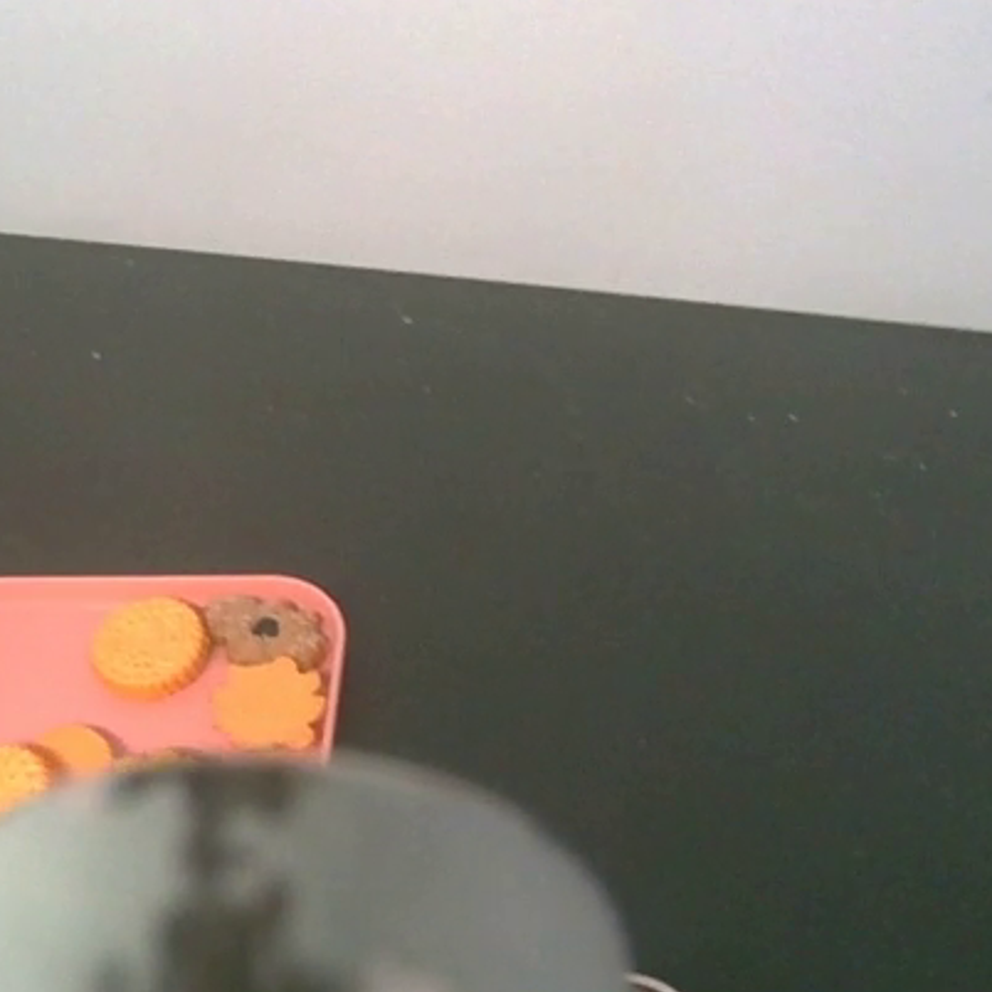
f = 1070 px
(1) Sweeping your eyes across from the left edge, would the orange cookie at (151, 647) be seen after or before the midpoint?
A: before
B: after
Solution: A
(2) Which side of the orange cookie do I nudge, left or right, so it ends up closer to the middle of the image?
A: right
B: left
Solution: B
